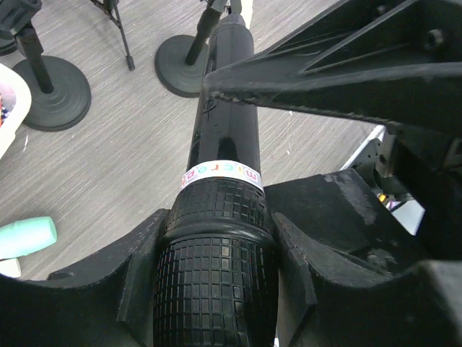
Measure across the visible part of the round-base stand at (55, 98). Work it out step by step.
Physical size ≈ 11.1 cm
Edge pixels: (46, 56), (62, 130)
Apparent size = √((62 - 46)² + (130 - 56)²) = 76 px
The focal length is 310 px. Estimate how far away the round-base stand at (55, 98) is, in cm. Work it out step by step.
Distance from the camera = focal length × physical size / apparent size = 310 × 11.1 / 76 = 45.3 cm
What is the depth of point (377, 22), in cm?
10.5
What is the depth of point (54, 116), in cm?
43.7
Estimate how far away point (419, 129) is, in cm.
8.7
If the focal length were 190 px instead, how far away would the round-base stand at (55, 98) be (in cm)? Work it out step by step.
Distance from the camera = focal length × physical size / apparent size = 190 × 11.1 / 76 = 27.8 cm
